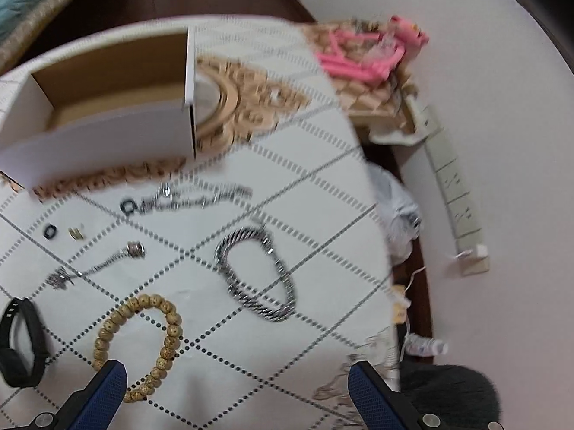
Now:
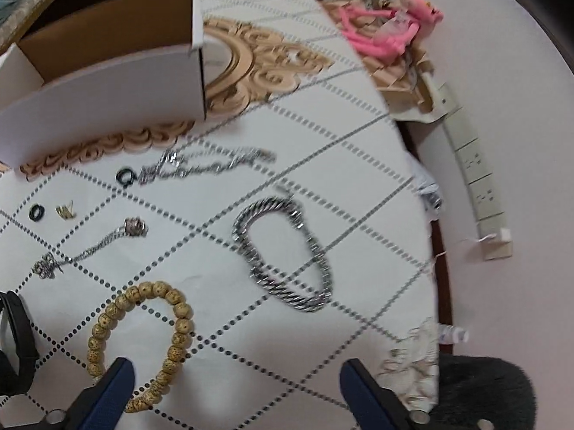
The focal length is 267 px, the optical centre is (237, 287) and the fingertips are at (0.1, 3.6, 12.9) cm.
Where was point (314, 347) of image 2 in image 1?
[281, 350]
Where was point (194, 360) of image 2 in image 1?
[182, 359]
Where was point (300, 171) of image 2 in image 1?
[272, 204]
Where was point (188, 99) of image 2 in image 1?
[181, 143]
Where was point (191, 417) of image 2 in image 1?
[178, 407]
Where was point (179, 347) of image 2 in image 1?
[170, 348]
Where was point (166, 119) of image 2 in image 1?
[162, 157]
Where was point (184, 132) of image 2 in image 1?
[177, 169]
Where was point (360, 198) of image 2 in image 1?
[324, 226]
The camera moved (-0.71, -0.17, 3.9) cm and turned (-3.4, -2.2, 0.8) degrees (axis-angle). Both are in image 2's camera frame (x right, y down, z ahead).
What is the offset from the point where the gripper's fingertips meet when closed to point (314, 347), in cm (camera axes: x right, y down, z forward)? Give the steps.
Same point in image 1: (281, 350)
Lens distortion: too large to triangulate
Estimated depth ≈ 16.0 cm
Right of the camera ≈ 4.9 cm
Down from the camera ≈ 3.8 cm
Offset = (right, down, depth) - fingertips = (4.9, 3.8, 16.0) - (0.1, 3.6, 12.9) = (4.8, 0.2, 3.1) cm
Between the fingers? no
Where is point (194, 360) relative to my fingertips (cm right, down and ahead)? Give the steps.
Same point in image 1: (182, 359)
Lens distortion: too large to triangulate
Estimated depth ≈ 15.7 cm
Right of the camera = (x - centre x) * depth / focal length = (194 - 237) * 15.7 / 267 = -2.5 cm
Down from the camera = (y - centre y) * depth / focal length = (360 - 287) * 15.7 / 267 = 4.3 cm
Offset = (right, down, depth) - fingertips = (-2.5, 4.3, 15.7) - (0.1, 3.6, 12.9) = (-2.6, 0.7, 2.8) cm
Between the fingers? no
